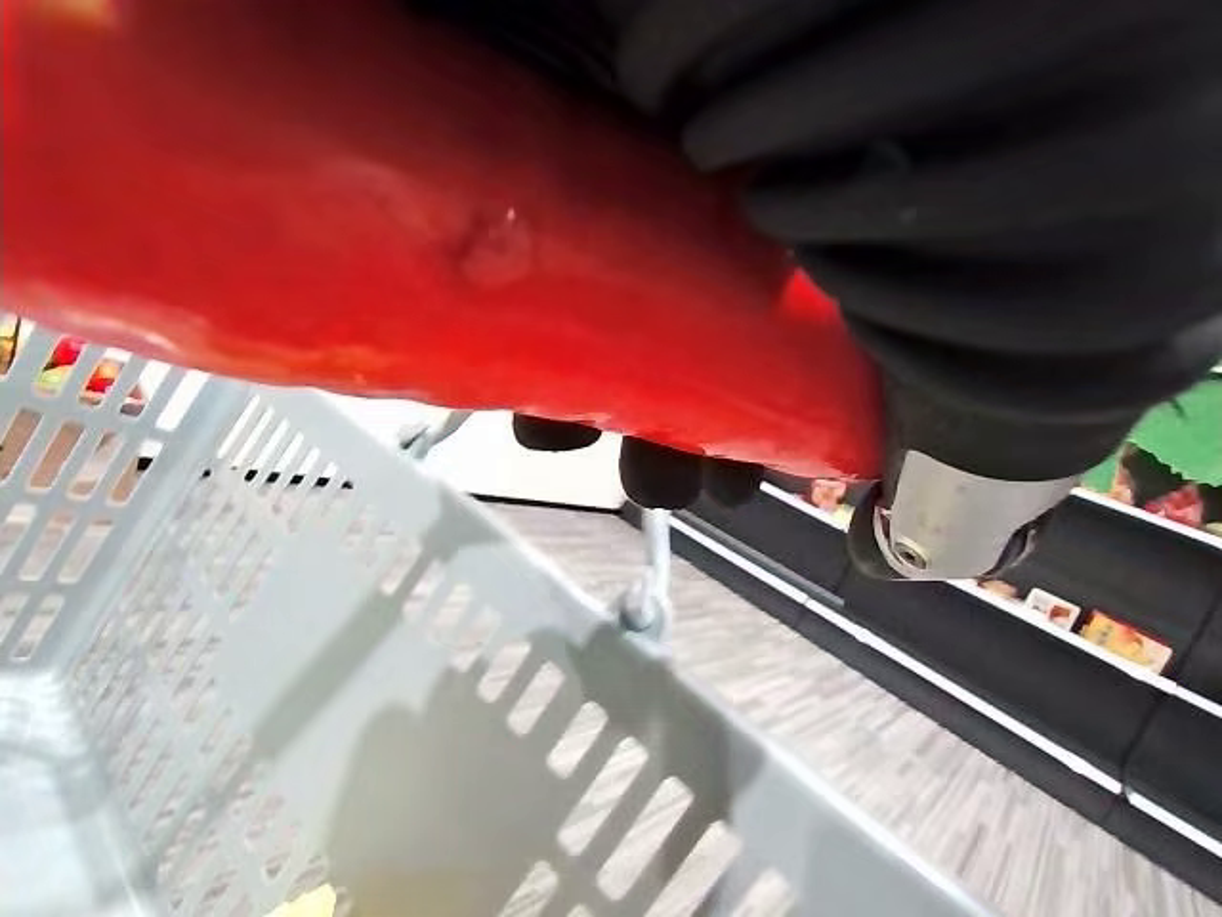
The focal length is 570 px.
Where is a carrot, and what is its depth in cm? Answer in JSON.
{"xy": [380, 213], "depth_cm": 6.4}
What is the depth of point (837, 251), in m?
0.065
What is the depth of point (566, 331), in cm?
7.4
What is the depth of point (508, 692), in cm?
16.0
